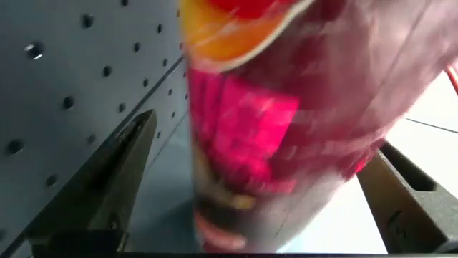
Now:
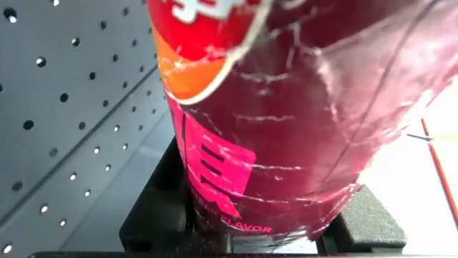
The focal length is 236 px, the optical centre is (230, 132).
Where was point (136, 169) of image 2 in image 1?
[170, 161]
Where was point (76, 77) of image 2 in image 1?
[119, 47]
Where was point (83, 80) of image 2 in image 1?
[125, 52]
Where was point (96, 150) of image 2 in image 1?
hidden
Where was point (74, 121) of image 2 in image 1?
[112, 101]
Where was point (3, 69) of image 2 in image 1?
[44, 26]
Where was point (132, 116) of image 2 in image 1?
[166, 100]
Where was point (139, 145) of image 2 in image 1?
[170, 133]
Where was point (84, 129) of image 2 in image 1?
[121, 112]
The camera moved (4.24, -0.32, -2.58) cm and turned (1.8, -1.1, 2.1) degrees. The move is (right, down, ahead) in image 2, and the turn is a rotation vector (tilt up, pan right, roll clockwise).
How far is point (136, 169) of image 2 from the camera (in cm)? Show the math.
Match in image 1: (170, 161)
Lens distortion: small
Without the rotation = (170, 161) rotated by (-1.8, 1.1, -2.1) degrees = (176, 171)
Shift in x = 176 - 136 = 40 px
Pixels from centre = 176 - 230 = -54 px
Depth = (focal length * move right - pixels from centre * move ahead) / shift = (236 * 4.24 - (-54) * (-2.58)) / 40 = (1000.64 - 139.32) / 40 = 861.32 / 40 = 21.5 cm
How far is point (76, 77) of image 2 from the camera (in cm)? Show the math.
Match in image 1: (119, 47)
Lens distortion: small
Without the rotation = (119, 47) rotated by (-1.8, 1.1, -2.1) degrees = (123, 60)
Shift in x = 123 - 76 = 47 px
Pixels from centre = 123 - 230 = -107 px
Depth = (focal length * move right - pixels from centre * move ahead) / shift = (236 * 4.24 - (-107) * (-2.58)) / 47 = (1000.64 - 276.06) / 47 = 724.58 / 47 = 15.4 cm
